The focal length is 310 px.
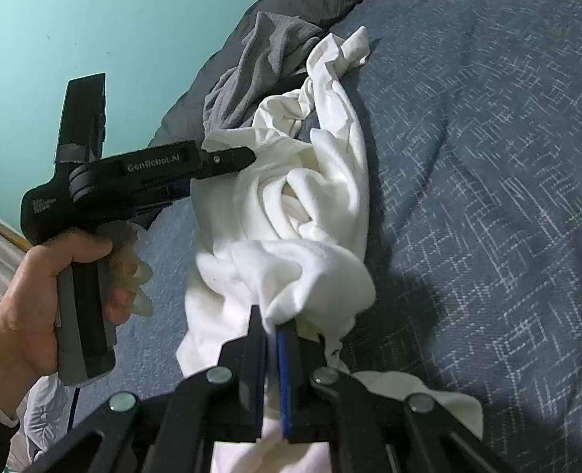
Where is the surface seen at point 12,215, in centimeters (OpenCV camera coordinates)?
(-190.0, -14.1, 146.4)

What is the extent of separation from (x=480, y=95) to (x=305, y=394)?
226 millimetres

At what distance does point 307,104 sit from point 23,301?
0.414 metres

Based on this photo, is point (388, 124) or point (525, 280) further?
point (388, 124)

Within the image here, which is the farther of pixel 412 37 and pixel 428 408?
pixel 412 37

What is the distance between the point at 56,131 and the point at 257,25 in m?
1.211

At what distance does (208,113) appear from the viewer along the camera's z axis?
675 millimetres

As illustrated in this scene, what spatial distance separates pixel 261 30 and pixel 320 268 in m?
0.652

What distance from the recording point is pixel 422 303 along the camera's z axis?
0.150m

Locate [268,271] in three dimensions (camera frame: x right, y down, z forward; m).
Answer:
(-0.010, 0.015, 0.133)

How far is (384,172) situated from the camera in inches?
9.09

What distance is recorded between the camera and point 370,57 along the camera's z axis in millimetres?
379

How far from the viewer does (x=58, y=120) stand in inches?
43.07

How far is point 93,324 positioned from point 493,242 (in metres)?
0.246

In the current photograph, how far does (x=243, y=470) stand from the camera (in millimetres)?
105

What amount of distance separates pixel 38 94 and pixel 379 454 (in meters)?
1.696

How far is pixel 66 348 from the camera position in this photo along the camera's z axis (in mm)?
159

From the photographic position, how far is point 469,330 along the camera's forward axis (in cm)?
12.2

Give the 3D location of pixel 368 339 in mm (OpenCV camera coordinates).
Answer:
(44, 58, 165)

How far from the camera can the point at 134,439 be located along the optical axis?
0.190 ft

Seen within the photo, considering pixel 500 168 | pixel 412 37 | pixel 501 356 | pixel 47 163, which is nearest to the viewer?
pixel 501 356

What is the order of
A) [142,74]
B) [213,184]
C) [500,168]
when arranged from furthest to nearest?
1. [142,74]
2. [213,184]
3. [500,168]

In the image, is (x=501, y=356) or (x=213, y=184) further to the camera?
(x=213, y=184)
